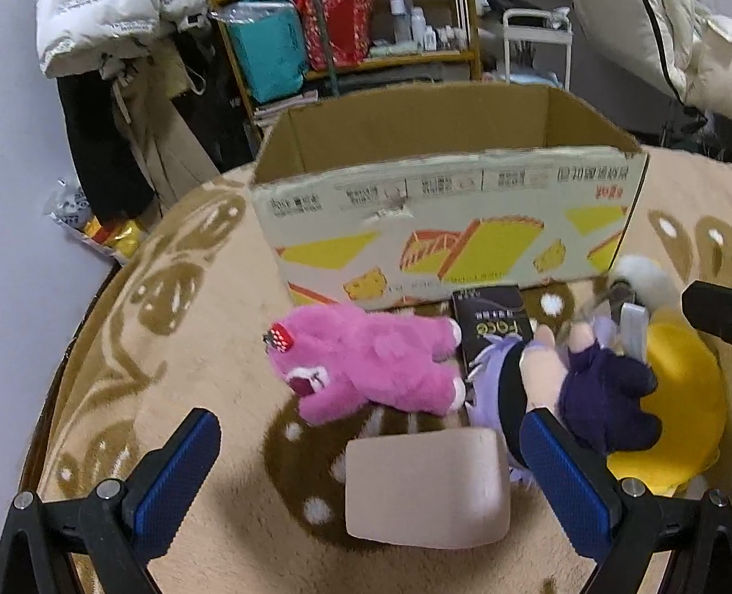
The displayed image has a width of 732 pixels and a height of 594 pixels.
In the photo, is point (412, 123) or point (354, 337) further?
point (412, 123)

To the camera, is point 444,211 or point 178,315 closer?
point 444,211

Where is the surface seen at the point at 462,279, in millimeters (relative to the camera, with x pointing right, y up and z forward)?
(65, 12, 235)

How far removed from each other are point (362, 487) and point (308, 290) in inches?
5.10

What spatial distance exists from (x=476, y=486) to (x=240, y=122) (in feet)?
3.79

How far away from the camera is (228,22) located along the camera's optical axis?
67.5 centimetres

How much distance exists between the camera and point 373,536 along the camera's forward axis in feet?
0.45

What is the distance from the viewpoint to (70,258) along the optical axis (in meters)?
0.85

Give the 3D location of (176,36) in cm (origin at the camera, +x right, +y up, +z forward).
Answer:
(-55.6, 77.0, 72.9)

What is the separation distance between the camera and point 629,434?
0.09m

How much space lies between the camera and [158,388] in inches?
9.65

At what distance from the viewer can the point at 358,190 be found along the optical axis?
178 millimetres

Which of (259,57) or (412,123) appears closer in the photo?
(412,123)

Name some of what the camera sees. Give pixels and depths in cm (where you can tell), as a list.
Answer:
- open cardboard box (445,220): 19.7 cm
- pink plush bear (376,365): 18.8 cm
- yellow plush (677,394)
- beige foam block (428,490): 13.2 cm
- purple-haired doll (579,382): 11.5 cm
- cluttered shelf (347,18): 74.3 cm

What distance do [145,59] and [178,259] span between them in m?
0.81

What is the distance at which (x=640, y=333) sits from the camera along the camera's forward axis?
102mm

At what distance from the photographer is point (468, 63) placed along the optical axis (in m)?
0.88

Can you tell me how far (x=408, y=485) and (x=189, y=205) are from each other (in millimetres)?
496
